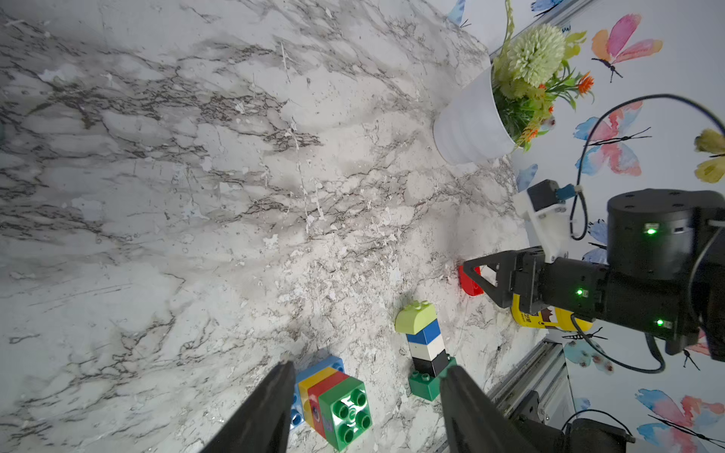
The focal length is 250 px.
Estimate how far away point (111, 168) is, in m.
0.187
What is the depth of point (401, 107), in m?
0.411
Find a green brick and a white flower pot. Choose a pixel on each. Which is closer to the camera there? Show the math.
Green brick: at (343, 401), depth: about 18.6 cm
White flower pot: at (472, 137), depth: about 39.2 cm
Depths: 18.6 < 39.2
Closer to the camera: green brick
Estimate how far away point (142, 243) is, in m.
0.191
